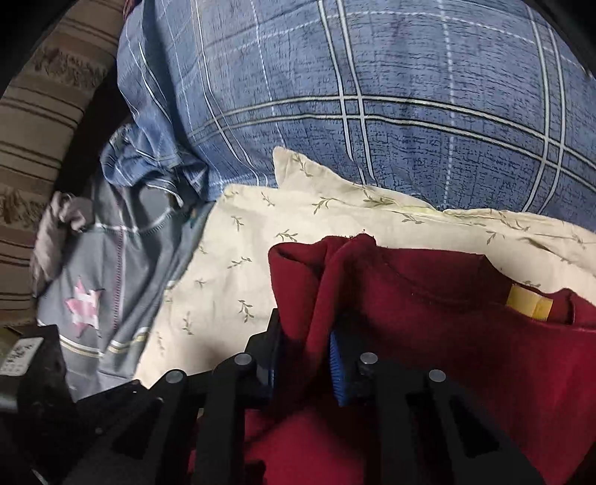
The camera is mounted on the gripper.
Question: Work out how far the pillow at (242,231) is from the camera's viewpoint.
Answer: About 9.1in.

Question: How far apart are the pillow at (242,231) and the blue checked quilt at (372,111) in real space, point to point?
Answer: About 6.6in.

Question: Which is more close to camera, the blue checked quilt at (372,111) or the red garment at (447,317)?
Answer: The red garment.

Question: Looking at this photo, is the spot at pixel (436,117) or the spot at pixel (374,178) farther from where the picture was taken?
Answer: The spot at pixel (374,178).

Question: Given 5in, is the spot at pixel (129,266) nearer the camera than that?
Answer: Nope.

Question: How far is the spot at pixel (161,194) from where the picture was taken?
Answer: About 11.7in.

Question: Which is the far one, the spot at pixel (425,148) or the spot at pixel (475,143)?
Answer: The spot at pixel (425,148).

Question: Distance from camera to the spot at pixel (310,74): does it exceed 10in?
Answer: Nope.

